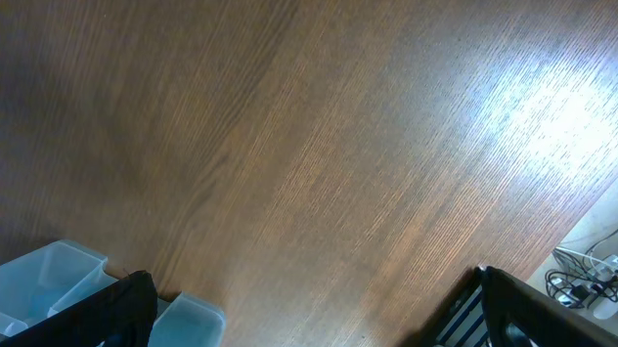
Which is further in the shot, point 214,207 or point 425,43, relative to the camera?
point 214,207

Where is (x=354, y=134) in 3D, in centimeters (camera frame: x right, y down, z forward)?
(4.8, -4.1, 33.8)

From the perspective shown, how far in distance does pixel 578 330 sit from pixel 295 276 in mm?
346

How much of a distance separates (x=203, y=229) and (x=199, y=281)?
7.2 centimetres

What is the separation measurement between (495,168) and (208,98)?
315 mm

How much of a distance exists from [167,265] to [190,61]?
24.6 cm

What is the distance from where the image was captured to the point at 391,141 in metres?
0.338

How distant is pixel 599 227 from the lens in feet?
3.924

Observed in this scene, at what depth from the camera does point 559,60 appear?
12.15 inches

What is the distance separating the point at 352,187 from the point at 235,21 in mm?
210

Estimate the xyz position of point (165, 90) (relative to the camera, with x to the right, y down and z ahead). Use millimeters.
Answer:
(-152, -88, 335)

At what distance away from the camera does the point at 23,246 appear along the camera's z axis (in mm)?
395

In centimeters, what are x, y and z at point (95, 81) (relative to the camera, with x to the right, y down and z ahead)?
(-22.9, -9.9, 33.6)

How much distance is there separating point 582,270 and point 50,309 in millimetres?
1619

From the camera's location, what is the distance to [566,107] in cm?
32.0

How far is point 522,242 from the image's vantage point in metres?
0.361

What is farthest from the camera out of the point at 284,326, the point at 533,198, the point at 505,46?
the point at 284,326

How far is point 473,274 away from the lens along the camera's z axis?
0.374 meters

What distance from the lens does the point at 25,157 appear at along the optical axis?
0.363m

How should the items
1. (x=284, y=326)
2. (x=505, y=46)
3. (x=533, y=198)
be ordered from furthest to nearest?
(x=284, y=326), (x=533, y=198), (x=505, y=46)

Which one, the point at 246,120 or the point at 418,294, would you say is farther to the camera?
the point at 418,294

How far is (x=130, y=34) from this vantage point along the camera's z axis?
0.321 meters

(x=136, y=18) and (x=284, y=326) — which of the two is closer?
(x=136, y=18)
